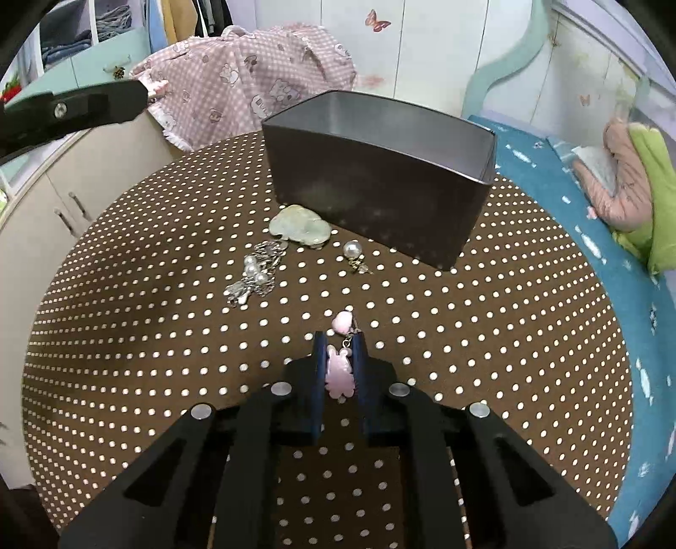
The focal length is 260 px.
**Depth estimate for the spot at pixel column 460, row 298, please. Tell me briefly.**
Roughly 0.145 m.

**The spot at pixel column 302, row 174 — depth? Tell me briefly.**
Estimated at 0.159 m.

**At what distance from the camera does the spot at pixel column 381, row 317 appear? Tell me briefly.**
The depth is 0.139 m.

